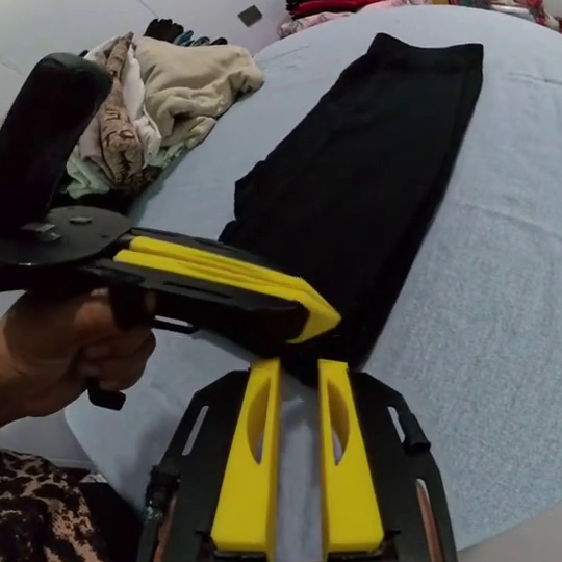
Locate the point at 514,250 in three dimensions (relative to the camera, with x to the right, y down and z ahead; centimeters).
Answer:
(19.2, -4.1, 20.5)

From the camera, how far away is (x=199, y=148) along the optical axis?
2.079 feet

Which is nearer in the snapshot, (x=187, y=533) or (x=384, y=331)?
(x=187, y=533)

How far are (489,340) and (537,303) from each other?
0.053 m

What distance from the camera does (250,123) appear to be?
1.847ft

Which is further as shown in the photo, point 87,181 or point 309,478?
point 87,181

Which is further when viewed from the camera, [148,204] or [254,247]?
[148,204]

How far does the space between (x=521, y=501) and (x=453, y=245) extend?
210 mm

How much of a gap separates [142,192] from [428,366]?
739mm

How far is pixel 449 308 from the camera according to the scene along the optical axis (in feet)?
0.691

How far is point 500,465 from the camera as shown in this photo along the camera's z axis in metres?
0.134

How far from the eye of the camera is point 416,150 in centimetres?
29.8

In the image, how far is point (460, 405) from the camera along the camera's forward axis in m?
0.169

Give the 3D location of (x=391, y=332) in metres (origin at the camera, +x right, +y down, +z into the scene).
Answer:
(0.090, 0.038, 0.225)

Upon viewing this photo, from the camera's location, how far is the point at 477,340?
0.187m

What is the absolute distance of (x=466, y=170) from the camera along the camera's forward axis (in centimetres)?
26.9

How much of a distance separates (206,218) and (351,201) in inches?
9.39

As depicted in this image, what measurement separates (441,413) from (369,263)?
0.452 ft

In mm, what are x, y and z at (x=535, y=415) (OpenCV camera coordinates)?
(176, 76, 138)

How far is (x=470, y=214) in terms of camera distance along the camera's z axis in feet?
0.794

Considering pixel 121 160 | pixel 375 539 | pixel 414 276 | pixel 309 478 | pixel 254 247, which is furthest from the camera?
pixel 121 160

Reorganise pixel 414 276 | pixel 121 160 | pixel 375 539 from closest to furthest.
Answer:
pixel 375 539 < pixel 414 276 < pixel 121 160

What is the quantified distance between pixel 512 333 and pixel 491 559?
0.165 meters
